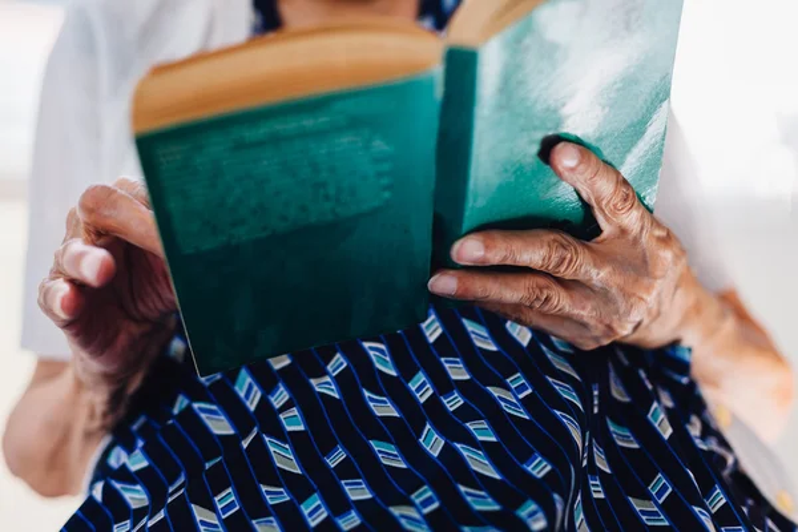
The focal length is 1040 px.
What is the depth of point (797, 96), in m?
0.71
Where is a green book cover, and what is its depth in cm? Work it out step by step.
Location: (297, 220)
Endpoints: (177, 294), (435, 134)
Span in pixels = sqrt((435 - 177)**2 + (294 - 134)**2) = 304 px
Physical span ~ 13.7 cm
Depth = focal length * physical span / span in pixels = 1040 * 13.7 / 304 = 46.9 cm
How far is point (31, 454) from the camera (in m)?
0.64
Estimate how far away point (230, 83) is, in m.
0.42
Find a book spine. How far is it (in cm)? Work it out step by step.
Location: (454, 152)
Endpoints: (443, 266), (462, 48)
Span in pixels = sqrt((462 - 443)**2 + (266 - 48)**2) = 219 px
Physical span ~ 10.0 cm
Depth = focal length * physical span / span in pixels = 1040 * 10.0 / 219 = 47.5 cm
